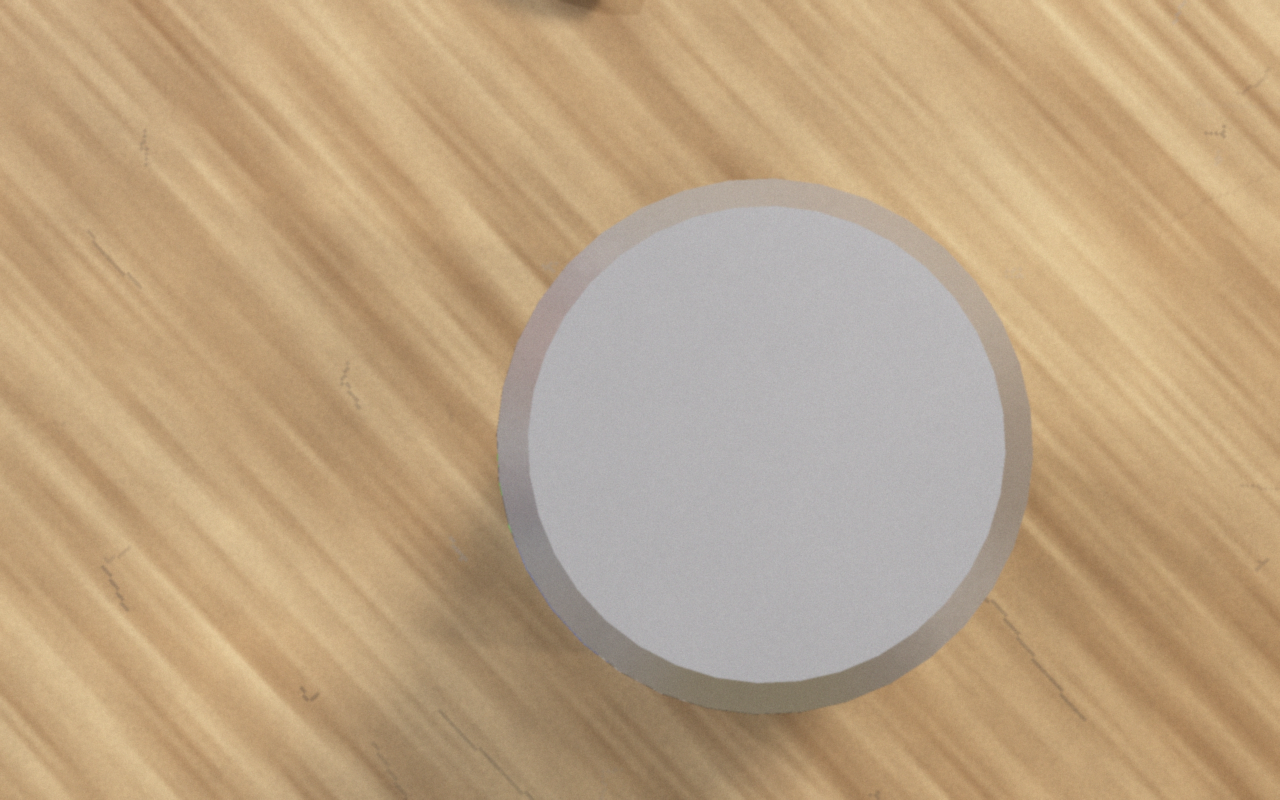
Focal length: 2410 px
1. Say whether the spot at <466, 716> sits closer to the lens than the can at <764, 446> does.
No.
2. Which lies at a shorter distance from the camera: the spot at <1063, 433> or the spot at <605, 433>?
The spot at <605, 433>.
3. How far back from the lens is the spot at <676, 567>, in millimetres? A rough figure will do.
About 291 millimetres.
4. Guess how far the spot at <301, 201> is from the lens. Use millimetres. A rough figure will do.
About 417 millimetres.
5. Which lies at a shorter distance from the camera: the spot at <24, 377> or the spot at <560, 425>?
The spot at <560, 425>.
